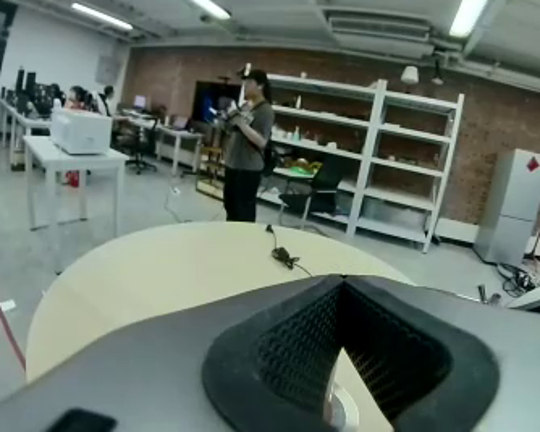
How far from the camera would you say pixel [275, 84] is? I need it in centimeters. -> around 333.2 cm
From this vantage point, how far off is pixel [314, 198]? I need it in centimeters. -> around 248.3 cm
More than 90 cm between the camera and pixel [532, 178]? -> yep
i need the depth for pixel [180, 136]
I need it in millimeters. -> around 4041 mm
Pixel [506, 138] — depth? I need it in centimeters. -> around 218.0 cm
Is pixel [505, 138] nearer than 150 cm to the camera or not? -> nope
